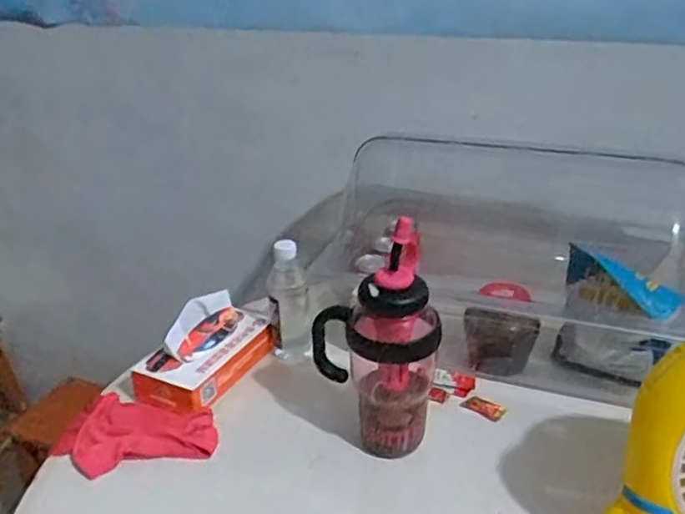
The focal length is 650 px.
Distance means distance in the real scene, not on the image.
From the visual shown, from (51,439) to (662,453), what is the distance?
3.992ft

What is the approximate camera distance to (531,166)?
0.94 m

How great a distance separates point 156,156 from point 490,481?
923 mm

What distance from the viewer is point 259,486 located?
76.9 cm

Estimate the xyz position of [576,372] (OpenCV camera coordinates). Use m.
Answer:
(0.335, 0.166, 0.935)

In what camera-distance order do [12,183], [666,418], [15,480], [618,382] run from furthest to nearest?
1. [15,480]
2. [12,183]
3. [618,382]
4. [666,418]

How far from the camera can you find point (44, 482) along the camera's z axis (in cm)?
77.8

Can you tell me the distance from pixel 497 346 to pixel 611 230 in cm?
29.3

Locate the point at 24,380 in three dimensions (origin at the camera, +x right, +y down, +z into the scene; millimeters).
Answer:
(-849, 331, 1744)

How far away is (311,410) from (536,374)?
32.9 cm

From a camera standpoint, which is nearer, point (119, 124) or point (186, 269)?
point (119, 124)

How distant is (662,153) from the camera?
0.92 m

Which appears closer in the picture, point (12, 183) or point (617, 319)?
point (617, 319)

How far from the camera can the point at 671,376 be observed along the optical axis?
589 millimetres

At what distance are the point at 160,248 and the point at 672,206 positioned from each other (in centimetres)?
103.8

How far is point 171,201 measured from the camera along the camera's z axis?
4.633ft

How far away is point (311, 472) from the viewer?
2.597 feet

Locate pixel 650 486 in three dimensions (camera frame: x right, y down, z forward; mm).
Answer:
(284, 212, 603)

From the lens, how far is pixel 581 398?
2.922 ft

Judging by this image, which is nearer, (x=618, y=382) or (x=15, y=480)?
(x=618, y=382)

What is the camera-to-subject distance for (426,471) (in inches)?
30.95

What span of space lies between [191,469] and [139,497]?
67mm

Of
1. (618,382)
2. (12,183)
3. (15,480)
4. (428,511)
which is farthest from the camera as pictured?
(15,480)
